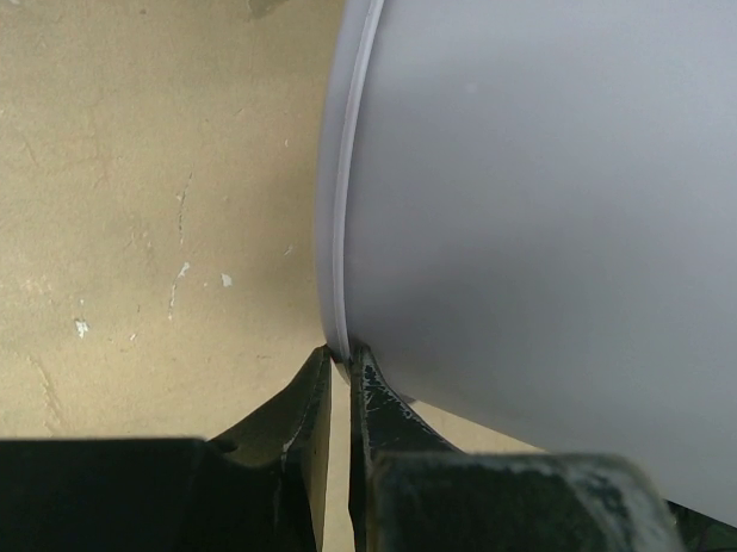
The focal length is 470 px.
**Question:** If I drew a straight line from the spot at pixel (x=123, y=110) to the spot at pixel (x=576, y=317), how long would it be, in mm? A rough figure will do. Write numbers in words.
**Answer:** two hundred twenty-two millimetres

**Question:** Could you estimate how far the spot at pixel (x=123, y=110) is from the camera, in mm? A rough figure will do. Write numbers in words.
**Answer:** two hundred twenty-four millimetres

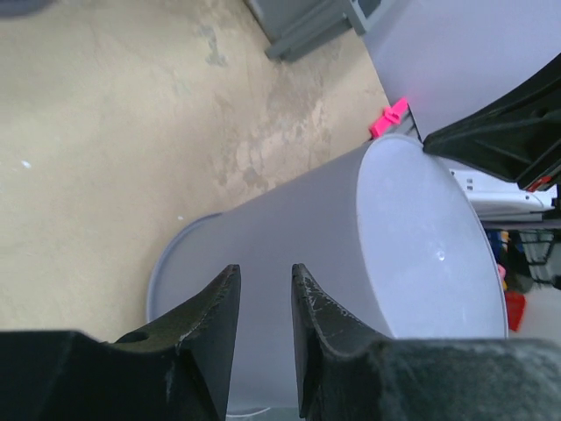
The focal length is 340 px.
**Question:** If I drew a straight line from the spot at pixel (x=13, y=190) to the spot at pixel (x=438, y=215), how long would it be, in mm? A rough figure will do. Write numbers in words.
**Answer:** three hundred ninety millimetres

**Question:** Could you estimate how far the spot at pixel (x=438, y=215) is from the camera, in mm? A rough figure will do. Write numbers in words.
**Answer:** two hundred seventy-seven millimetres

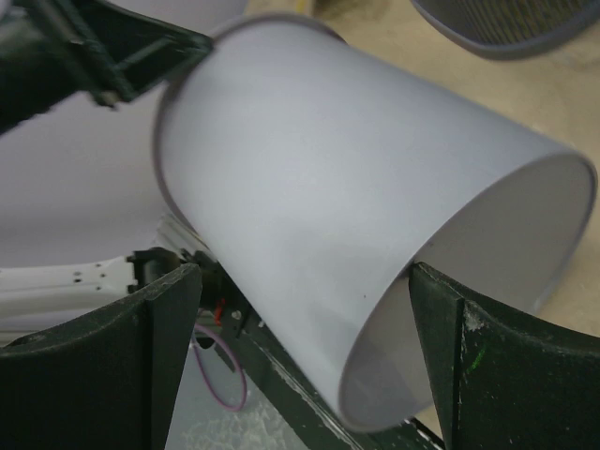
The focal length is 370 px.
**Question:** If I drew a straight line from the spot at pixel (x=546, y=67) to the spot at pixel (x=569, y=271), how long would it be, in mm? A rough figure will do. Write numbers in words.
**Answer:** one hundred eighty-one millimetres

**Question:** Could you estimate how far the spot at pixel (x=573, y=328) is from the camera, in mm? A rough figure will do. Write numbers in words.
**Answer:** two hundred eighty millimetres

